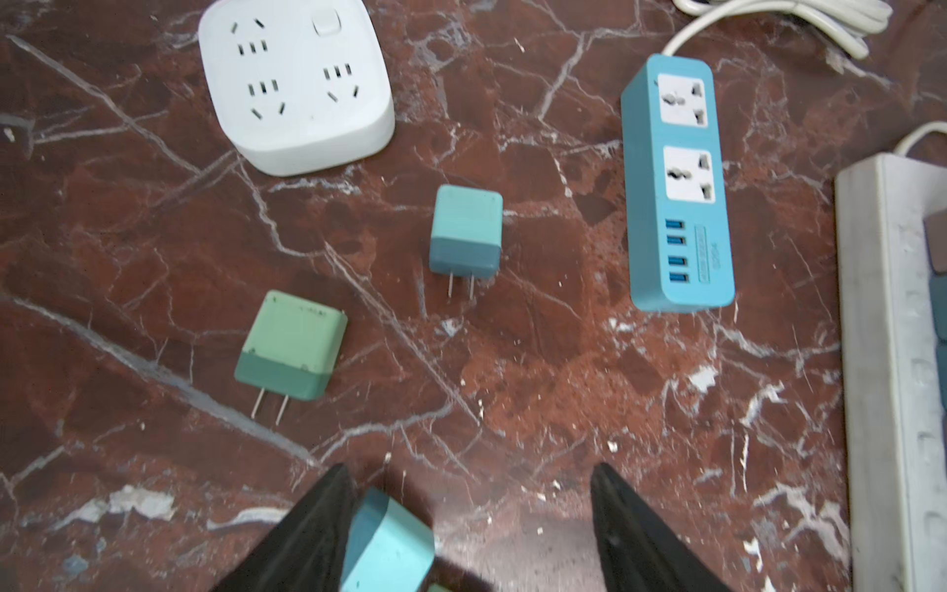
If the photo were cut vertically halfway between the teal plug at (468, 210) and the teal adapter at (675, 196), would the teal plug be on the left or right piece? Answer: Left
If a laser dot intended for the teal plug fell on the teal adapter, would the dot be off to the right or left of where it should be? Answer: Right
